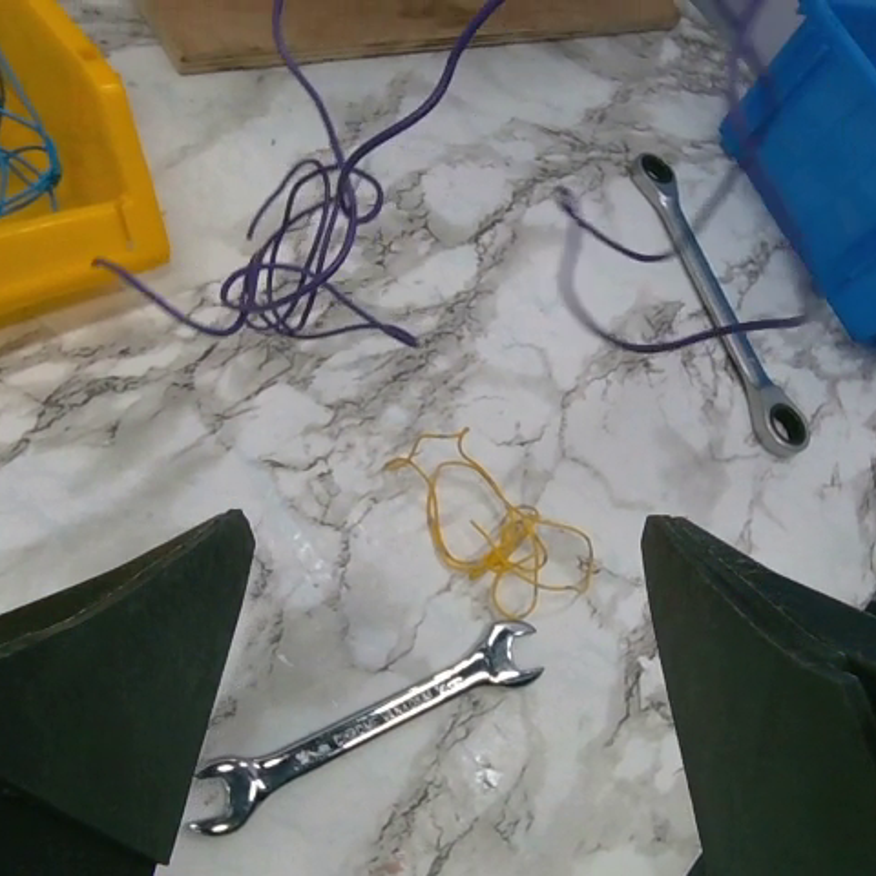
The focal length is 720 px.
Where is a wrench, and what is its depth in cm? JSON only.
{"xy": [250, 780], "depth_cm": 24.7}
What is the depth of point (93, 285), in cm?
27.7
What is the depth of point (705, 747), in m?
0.113
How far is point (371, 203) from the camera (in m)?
0.387
